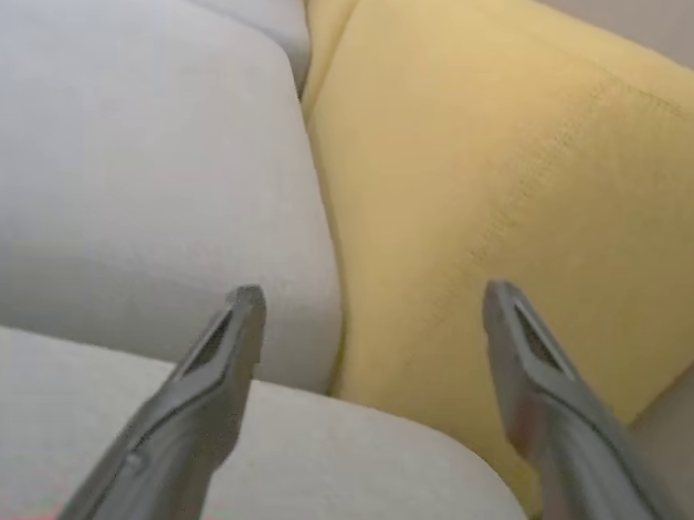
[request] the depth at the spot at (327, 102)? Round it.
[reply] 1.23 m.
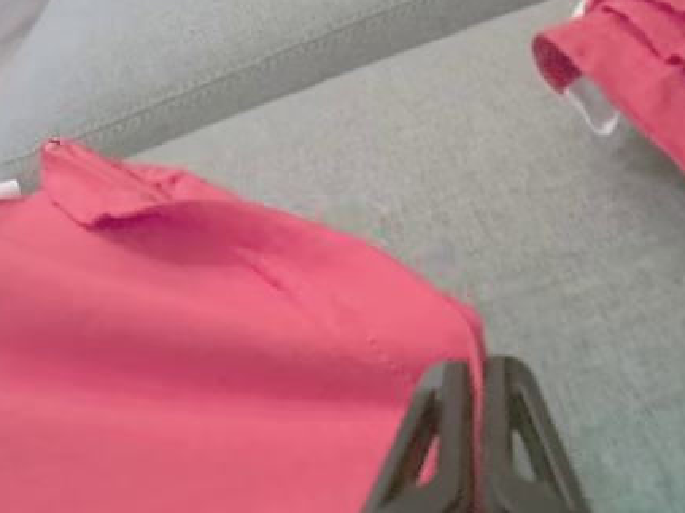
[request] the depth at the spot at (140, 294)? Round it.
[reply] 0.20 m.
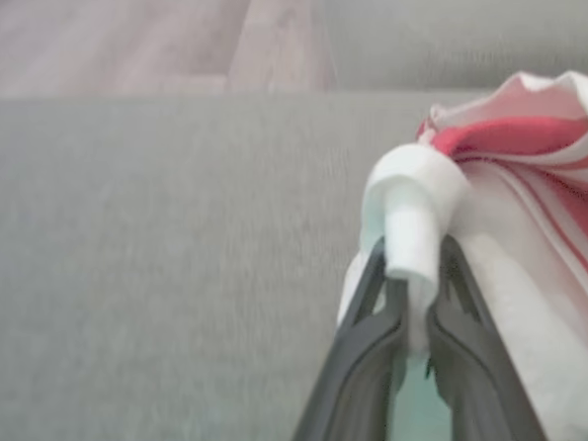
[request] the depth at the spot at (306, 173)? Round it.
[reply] 0.23 m.
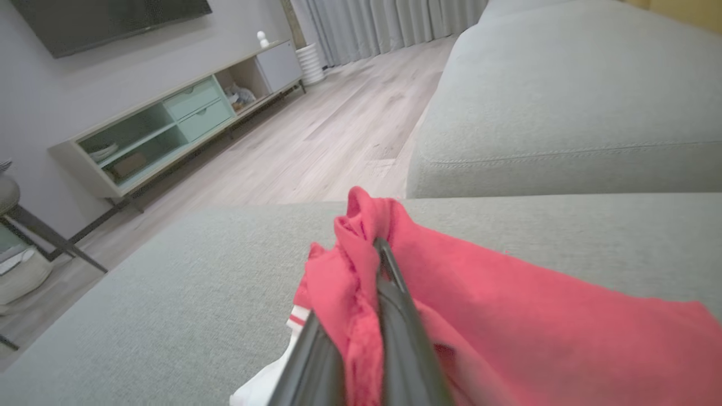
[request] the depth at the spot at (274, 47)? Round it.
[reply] 2.37 m.
